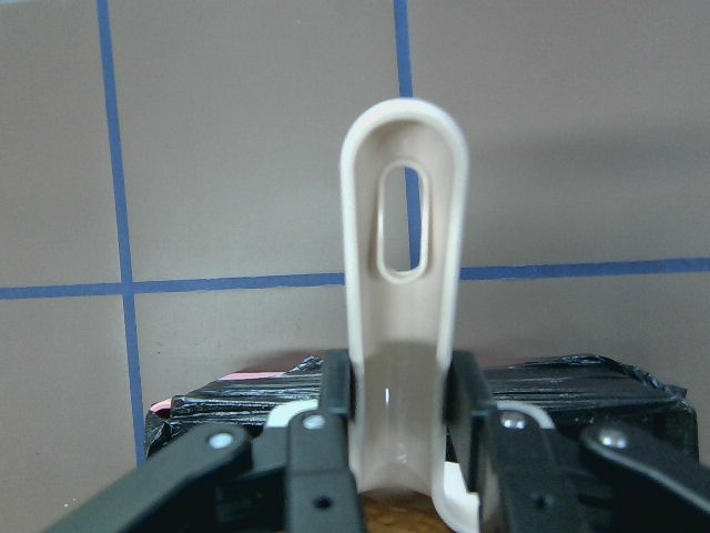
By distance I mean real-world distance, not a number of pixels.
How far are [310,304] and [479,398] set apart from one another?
274 millimetres

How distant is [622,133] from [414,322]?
11.04 inches

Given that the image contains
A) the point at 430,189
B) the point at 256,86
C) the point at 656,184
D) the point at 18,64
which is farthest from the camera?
the point at 18,64

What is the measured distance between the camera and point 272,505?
0.337ft

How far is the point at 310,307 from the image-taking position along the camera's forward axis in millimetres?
388

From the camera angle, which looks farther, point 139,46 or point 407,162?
point 139,46

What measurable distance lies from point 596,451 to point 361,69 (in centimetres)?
33.4

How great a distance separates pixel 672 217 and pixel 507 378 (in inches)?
6.25

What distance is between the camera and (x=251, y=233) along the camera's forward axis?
39.1 cm

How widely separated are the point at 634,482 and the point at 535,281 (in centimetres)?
28.2

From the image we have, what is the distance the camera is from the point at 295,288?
389 mm

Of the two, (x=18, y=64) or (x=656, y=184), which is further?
(x=18, y=64)

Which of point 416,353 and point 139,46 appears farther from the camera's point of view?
point 139,46

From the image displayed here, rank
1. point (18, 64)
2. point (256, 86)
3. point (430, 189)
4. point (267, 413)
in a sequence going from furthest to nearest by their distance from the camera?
point (18, 64), point (256, 86), point (267, 413), point (430, 189)

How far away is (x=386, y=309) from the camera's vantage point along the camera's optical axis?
6.04 inches

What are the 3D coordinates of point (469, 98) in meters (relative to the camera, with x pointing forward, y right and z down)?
(0.366, 0.078, -0.119)

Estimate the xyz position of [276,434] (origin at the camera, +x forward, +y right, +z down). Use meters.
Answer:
(0.110, -0.018, 0.037)

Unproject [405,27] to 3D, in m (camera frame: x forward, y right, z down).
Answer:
(0.371, 0.033, -0.172)

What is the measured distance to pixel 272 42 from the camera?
0.39m

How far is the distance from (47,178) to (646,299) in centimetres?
46.4

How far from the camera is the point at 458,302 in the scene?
0.37 m

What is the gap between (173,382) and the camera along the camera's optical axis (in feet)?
1.33

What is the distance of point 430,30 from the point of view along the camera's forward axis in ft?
1.21
